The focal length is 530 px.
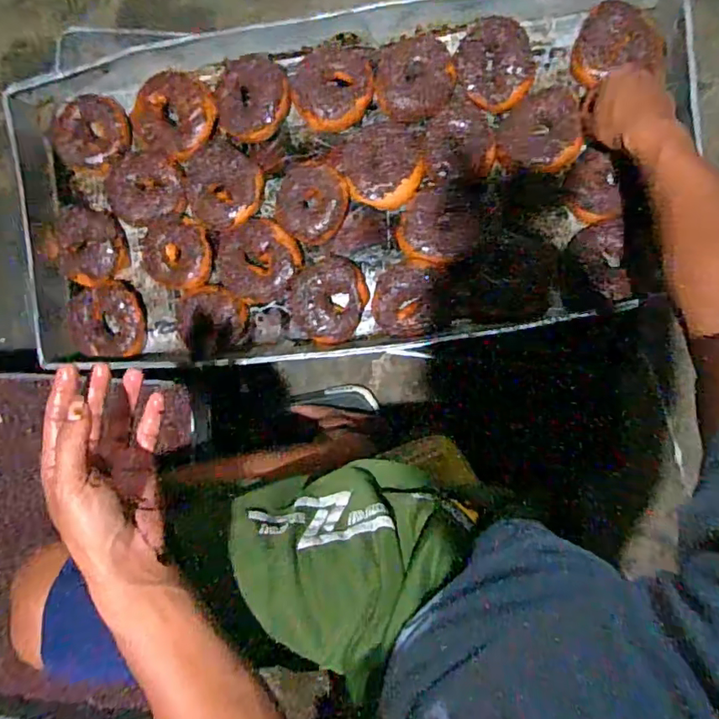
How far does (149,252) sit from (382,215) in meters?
0.312

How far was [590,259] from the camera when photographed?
63.6 centimetres

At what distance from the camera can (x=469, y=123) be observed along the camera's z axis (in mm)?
638

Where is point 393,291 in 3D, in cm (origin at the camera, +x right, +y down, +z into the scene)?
(4.1, -8.2, 64.5)

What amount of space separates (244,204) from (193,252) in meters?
0.092

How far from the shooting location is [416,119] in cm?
64.2

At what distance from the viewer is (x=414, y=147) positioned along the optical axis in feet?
2.106

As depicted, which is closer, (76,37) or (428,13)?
(428,13)

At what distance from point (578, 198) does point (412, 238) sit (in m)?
0.202

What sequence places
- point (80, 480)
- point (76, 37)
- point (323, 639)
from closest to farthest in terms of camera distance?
point (80, 480)
point (323, 639)
point (76, 37)

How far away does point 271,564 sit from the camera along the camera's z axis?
467 millimetres

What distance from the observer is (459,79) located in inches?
25.05

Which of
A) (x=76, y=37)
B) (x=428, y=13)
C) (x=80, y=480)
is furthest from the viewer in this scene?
(x=76, y=37)

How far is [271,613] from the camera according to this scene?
45.1 cm

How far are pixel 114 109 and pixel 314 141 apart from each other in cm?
26.5

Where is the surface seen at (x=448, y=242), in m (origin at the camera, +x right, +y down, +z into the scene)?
(0.110, -0.145, 0.653)

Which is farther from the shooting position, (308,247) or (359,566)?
(308,247)

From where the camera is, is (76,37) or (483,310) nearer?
(483,310)

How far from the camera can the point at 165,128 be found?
2.222 ft

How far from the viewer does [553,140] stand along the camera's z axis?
61.9 cm

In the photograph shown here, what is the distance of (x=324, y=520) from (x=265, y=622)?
4.13 inches

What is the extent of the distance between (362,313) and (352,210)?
0.130 m

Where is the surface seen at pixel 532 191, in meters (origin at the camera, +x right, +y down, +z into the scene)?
(0.210, -0.205, 0.643)
